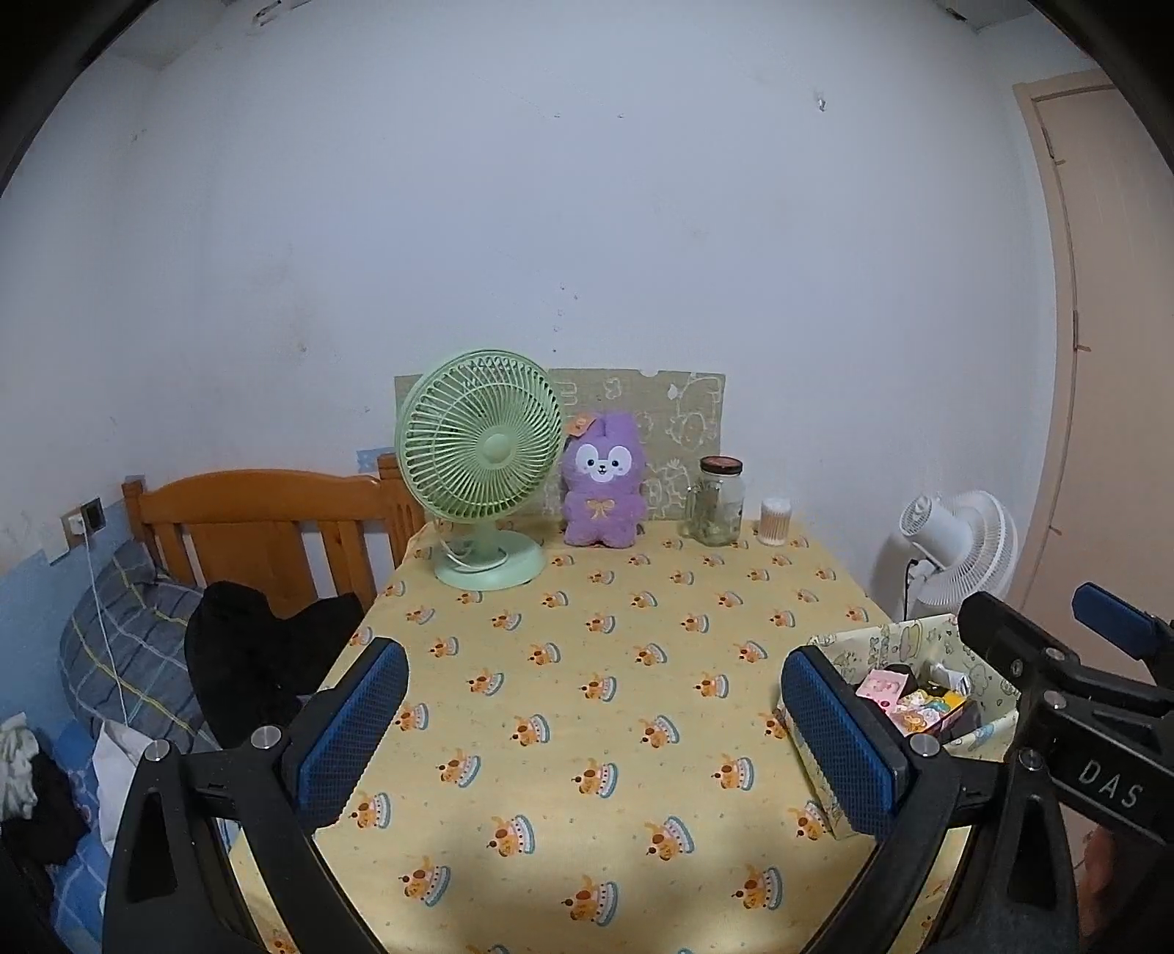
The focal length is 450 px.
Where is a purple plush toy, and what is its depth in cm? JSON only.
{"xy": [605, 505], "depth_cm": 71.6}
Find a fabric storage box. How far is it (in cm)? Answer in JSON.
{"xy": [919, 643], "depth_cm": 35.1}
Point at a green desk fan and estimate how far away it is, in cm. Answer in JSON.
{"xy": [478, 428], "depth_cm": 49.7}
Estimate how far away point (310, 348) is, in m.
0.693
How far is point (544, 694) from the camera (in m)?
0.425
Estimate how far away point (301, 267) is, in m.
0.634
